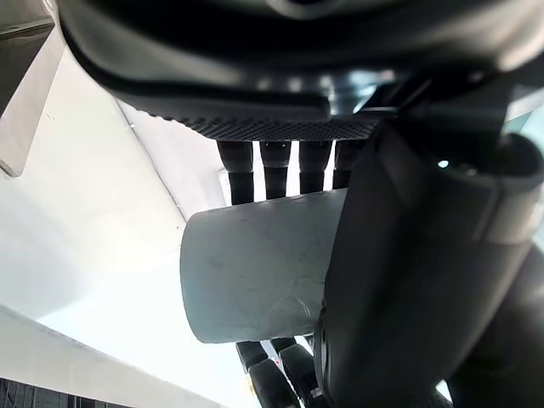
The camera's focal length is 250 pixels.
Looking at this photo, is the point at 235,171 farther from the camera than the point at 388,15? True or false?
True

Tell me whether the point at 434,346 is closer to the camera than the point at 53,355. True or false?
True

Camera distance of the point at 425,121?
Approximately 4.7 centimetres.

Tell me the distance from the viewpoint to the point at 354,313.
I'd say 5.8 centimetres.

